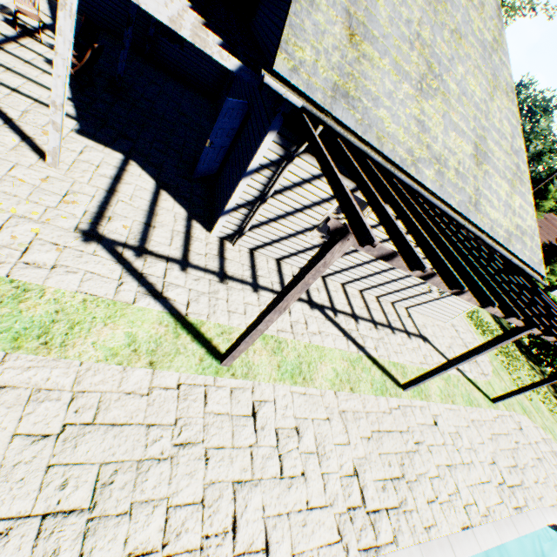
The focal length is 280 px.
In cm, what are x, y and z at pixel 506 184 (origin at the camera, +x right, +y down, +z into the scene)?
(657, -272, 801)

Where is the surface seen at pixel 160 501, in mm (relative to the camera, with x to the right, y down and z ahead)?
(-1292, 2445, 3051)

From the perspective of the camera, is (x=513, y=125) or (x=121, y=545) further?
(x=513, y=125)

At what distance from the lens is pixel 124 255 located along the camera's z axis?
4812 millimetres

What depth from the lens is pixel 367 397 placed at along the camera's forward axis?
5.97 meters

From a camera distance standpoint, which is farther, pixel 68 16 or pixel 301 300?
pixel 301 300

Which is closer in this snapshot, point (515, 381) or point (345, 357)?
point (345, 357)

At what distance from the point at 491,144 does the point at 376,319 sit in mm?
5688

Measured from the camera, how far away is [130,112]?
8023 mm

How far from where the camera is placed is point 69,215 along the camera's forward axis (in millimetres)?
4711

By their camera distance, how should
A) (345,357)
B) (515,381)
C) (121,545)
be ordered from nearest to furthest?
1. (121,545)
2. (345,357)
3. (515,381)

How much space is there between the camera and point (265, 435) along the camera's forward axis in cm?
418

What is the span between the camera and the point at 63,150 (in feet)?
18.4

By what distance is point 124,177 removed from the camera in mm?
6090

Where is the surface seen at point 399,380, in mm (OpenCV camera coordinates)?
(3035, 2575, 7012)

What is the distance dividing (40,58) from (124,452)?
9751 millimetres

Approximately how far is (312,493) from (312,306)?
3795 mm

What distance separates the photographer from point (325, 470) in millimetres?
4359

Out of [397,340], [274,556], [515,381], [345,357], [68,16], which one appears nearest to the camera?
[274,556]

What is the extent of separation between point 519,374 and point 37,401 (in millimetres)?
16618

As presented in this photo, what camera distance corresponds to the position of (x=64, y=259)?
418 centimetres

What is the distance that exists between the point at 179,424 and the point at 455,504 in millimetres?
5648

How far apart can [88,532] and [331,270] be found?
685 cm
